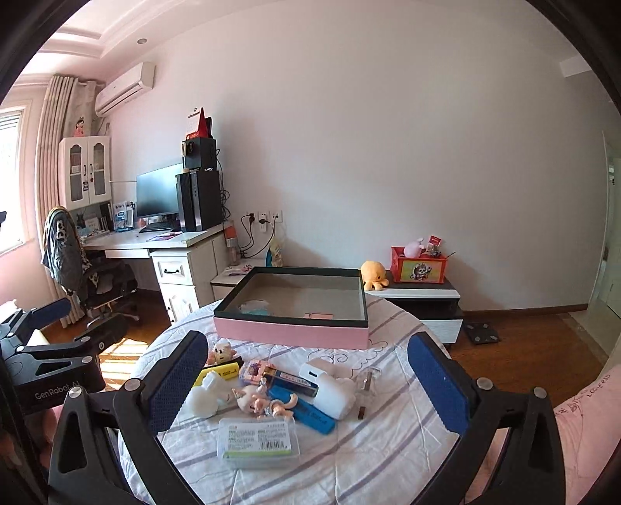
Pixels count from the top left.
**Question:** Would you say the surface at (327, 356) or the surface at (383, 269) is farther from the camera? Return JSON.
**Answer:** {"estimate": "surface at (383, 269)"}

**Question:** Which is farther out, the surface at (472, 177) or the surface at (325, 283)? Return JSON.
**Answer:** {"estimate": "surface at (472, 177)"}

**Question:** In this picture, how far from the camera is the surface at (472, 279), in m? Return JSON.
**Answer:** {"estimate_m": 1.47}

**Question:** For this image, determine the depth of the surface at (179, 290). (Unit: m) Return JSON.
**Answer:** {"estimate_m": 1.25}

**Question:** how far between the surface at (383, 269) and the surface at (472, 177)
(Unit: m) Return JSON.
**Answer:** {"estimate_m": 0.92}

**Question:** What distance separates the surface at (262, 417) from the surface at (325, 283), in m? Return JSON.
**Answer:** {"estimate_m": 0.40}

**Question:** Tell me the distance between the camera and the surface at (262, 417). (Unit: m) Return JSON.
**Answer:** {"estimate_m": 0.25}

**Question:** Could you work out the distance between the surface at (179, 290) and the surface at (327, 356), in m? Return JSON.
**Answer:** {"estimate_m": 1.16}

